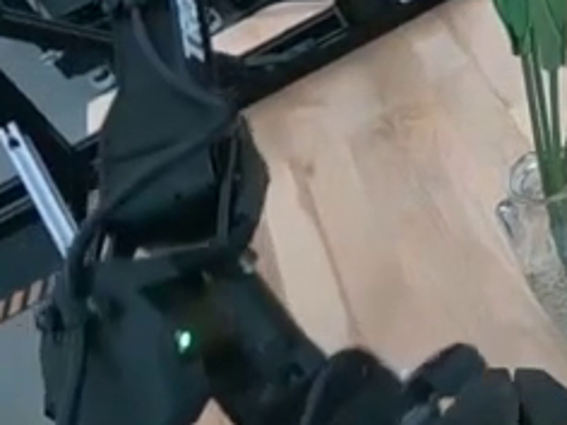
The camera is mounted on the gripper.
- what depth is point (169,58) at
- 41.3cm
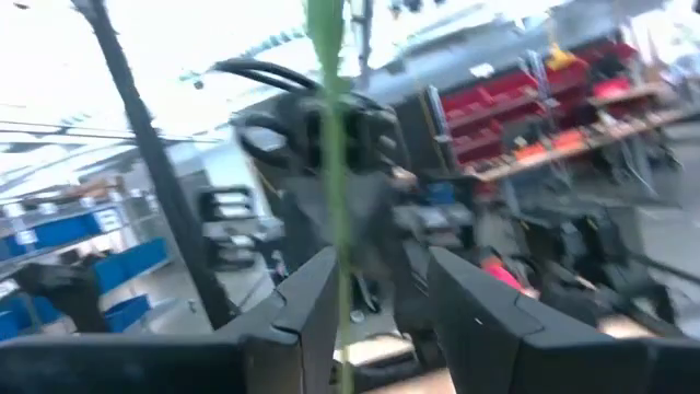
- what depth is point (254,310) at
- 6.6cm
